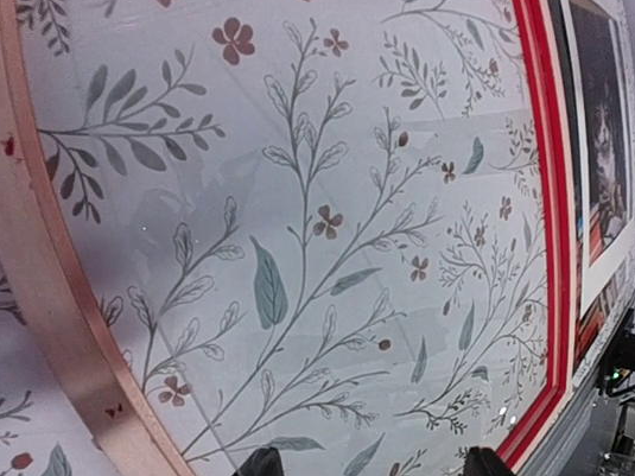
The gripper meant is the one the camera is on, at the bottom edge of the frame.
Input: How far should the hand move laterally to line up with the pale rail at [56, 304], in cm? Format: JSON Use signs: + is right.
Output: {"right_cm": -8.0}
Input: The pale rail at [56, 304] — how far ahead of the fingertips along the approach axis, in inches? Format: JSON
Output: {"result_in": 0.2}
